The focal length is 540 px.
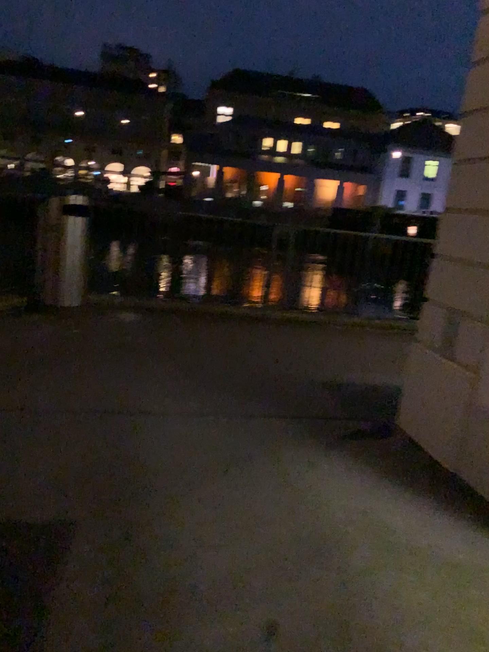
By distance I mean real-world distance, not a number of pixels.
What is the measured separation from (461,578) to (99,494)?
153 cm

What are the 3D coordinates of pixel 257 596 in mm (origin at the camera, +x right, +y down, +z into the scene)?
(47, 960, 1868)

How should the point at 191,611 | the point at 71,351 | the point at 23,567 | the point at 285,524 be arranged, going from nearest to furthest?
1. the point at 191,611
2. the point at 23,567
3. the point at 285,524
4. the point at 71,351

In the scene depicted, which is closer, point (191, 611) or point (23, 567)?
point (191, 611)

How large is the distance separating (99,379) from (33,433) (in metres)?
0.86

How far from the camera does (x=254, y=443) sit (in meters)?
3.05

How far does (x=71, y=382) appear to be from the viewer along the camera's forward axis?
366 centimetres

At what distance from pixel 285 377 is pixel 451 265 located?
65.8 inches

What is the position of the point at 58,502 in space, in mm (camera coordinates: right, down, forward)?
(-801, 792, 2336)

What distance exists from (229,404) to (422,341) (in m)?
1.29

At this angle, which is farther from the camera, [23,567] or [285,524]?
[285,524]

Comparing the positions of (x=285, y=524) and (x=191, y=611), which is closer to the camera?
(x=191, y=611)

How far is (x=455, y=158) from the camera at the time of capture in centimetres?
305

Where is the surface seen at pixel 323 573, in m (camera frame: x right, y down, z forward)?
(0.30, 0.95, 2.01)

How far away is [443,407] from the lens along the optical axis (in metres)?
3.03

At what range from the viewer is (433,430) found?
123 inches

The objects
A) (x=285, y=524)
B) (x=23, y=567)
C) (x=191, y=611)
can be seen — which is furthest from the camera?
(x=285, y=524)

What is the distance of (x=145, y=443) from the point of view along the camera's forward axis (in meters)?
2.90

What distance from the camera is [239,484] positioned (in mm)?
2586

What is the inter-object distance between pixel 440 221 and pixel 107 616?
2.55 m

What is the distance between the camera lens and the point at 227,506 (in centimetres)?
238

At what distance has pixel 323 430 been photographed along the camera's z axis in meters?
3.34

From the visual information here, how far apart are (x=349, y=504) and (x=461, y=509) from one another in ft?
1.78
